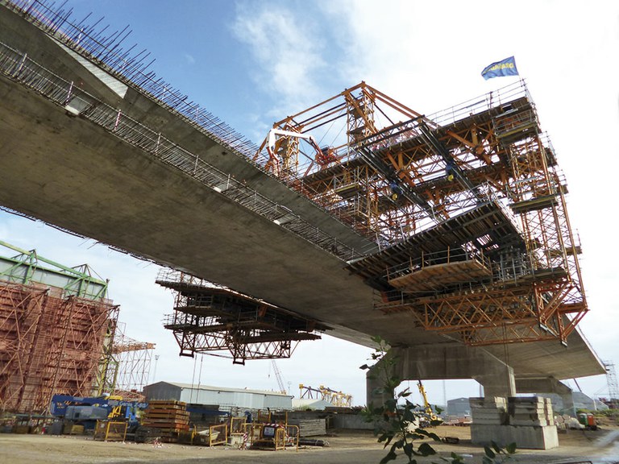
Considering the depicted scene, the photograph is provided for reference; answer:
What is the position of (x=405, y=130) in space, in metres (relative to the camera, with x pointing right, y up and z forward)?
(6.02, 6.38, 27.19)

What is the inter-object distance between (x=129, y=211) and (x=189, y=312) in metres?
20.0

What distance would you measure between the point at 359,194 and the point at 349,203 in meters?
1.26

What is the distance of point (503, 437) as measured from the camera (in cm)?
2642

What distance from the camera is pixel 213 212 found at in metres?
20.2

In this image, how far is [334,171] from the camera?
1416 inches

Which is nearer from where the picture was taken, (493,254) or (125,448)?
(125,448)

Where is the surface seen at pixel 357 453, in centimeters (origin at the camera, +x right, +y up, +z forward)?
(246, -1134, 2209)

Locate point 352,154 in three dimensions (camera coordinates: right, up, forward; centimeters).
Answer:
(349, 629, 3484)

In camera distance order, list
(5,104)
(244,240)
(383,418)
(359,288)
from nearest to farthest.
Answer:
(383,418) < (5,104) < (244,240) < (359,288)

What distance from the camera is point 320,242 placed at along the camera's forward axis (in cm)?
2362

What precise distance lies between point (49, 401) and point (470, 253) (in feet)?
143

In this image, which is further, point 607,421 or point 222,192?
point 607,421

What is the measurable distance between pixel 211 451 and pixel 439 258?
15.1m

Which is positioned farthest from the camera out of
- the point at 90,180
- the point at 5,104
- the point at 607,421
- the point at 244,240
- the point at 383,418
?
the point at 607,421

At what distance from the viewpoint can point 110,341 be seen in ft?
172

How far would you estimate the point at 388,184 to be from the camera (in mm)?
32625

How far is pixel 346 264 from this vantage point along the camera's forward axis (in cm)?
2508

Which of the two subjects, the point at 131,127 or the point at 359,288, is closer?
the point at 131,127

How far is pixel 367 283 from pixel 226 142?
11950mm

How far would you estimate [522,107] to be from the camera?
26.0 metres

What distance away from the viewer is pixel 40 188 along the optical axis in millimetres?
18484

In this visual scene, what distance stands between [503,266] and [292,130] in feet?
88.4
